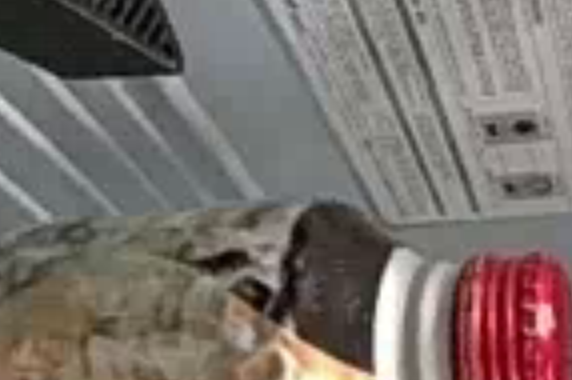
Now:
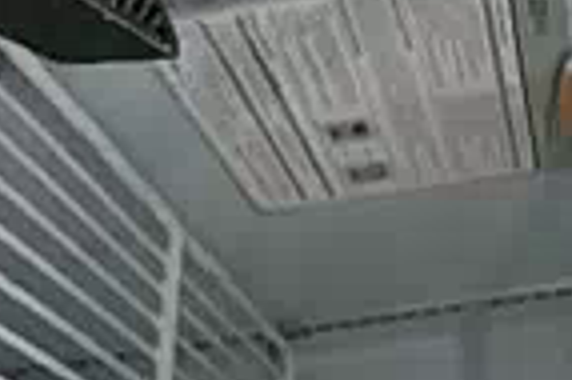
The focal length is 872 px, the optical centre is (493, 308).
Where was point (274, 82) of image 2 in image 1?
[421, 54]
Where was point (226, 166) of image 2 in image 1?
[350, 163]
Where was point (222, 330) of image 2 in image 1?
hidden
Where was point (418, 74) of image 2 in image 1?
out of view
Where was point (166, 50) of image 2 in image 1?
moved
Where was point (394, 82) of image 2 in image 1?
out of view
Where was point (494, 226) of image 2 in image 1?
out of view
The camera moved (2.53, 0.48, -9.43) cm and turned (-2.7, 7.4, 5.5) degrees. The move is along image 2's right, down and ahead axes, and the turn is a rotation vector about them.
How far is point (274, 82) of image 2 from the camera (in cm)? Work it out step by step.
Same point in image 1: (421, 54)
Lens distortion: small
Without the rotation = (421, 54) rotated by (2.7, -7.4, -5.5) degrees = (277, 17)
Parallax in y = 17 − 82 = -65 px
Pixels from centre = 17 − 308 = -291 px
Depth = (focal length × move down − pixels from centre × move ahead) / parallax = (872 × 0.48 − (-291) × (-9.43)) / (-65) = (418.56 − 2744.13) / (-65) = -2325.57 / (-65) = 35.8 cm
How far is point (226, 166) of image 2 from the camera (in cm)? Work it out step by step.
Same point in image 1: (350, 163)
Lens distortion: small
Without the rotation = (350, 163) rotated by (2.7, -7.4, -5.5) degrees = (213, 136)
Parallax in y = 136 − 166 = -30 px
Pixels from centre = 136 − 308 = -172 px
Depth = (focal length × move down − pixels from centre × move ahead) / parallax = (872 × 0.48 − (-172) × (-9.43)) / (-30) = (418.56 − 1621.96) / (-30) = -1203.4 / (-30) = 40.1 cm
